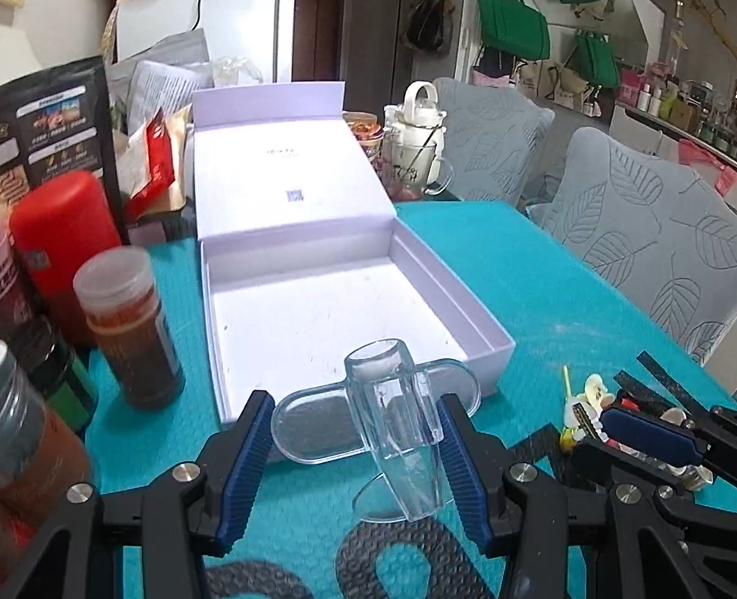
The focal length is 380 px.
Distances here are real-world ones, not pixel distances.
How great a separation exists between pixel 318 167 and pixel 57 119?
32.3cm

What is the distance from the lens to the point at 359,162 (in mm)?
467

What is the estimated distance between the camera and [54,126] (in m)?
0.257

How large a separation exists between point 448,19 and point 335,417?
2399 millimetres

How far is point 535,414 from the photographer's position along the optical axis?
0.958 feet

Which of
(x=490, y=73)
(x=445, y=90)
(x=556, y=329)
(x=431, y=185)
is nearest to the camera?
(x=556, y=329)

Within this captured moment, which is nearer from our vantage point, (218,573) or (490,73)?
(218,573)

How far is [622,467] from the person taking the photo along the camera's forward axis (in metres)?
0.115

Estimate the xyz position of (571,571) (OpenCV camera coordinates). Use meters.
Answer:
(0.144, 0.187, 0.181)

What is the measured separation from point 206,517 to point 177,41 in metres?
0.682

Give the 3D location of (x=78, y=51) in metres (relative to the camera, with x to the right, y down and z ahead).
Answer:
(-0.688, -0.604, 0.546)

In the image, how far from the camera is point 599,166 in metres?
0.557

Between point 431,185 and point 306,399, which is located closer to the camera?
point 306,399

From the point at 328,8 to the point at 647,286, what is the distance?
156.39 inches

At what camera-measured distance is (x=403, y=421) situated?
0.109 meters

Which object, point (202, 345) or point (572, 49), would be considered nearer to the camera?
point (202, 345)

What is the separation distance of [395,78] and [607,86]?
5.748ft

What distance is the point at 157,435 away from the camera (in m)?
0.241

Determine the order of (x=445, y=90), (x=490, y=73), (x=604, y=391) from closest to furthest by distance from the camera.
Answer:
(x=604, y=391) → (x=445, y=90) → (x=490, y=73)

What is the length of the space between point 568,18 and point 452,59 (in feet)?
3.191

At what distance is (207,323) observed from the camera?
0.862ft

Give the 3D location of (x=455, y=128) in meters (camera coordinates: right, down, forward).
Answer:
(0.245, -0.469, 0.943)

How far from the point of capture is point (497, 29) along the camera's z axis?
4.752ft
